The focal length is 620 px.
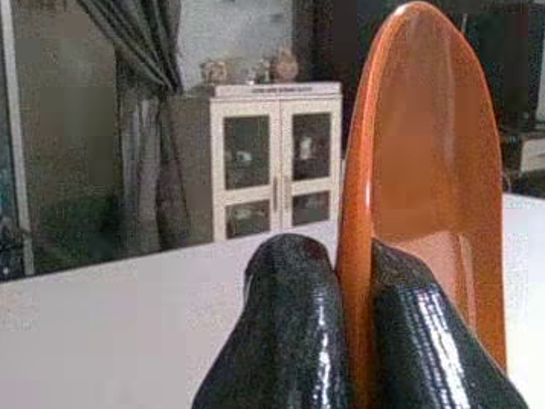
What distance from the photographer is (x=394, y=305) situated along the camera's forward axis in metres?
0.073

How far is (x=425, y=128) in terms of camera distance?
0.173 m

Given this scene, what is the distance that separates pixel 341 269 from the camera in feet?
0.272

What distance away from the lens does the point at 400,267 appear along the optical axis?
8.0 centimetres

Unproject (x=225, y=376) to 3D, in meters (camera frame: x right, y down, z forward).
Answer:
(-0.005, 0.019, 0.068)

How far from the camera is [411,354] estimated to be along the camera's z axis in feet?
0.219

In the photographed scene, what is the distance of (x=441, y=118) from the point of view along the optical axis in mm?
180

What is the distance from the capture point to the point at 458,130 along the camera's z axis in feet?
0.620

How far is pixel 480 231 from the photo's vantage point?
0.205m

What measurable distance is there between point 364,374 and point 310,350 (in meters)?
0.012

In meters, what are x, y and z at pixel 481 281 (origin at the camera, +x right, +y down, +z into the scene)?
(0.071, 0.026, 0.209)

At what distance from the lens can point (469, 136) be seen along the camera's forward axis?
19.1cm

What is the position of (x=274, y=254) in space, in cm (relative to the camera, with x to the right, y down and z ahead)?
(0.0, 0.6, 8.0)
